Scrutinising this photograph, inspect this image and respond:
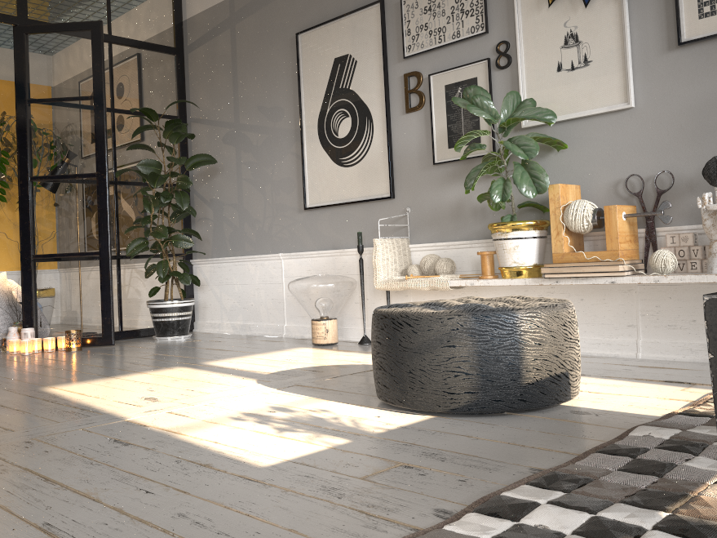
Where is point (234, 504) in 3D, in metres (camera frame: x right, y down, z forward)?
(-0.27, 0.51, 1.57)

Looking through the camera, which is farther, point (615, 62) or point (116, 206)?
point (116, 206)

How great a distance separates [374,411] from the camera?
97.3 inches

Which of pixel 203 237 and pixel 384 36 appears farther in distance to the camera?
pixel 203 237

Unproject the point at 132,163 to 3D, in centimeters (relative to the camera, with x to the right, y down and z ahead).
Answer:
(-179, -83, 564)

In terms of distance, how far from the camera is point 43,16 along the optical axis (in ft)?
16.9

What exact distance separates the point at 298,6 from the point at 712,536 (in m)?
4.47

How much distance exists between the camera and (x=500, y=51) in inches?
151

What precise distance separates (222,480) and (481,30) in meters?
2.99

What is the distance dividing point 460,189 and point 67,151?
2831 millimetres

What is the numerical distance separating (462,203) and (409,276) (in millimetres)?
515

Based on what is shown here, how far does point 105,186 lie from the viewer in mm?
5016

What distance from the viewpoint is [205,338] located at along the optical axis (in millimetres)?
5350

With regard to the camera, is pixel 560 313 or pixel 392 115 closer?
pixel 560 313

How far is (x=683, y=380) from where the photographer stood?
279 centimetres

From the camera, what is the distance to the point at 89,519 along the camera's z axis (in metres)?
1.51

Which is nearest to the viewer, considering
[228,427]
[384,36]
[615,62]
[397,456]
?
[397,456]

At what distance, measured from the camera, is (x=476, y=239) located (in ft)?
13.2

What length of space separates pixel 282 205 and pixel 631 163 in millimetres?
2545

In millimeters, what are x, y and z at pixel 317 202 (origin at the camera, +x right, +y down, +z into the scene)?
(-277, -449, 4878)

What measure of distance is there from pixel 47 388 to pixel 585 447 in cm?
246

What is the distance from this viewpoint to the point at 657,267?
10.1 ft

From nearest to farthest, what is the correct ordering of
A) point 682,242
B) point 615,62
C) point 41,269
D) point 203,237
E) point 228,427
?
point 228,427
point 682,242
point 615,62
point 41,269
point 203,237
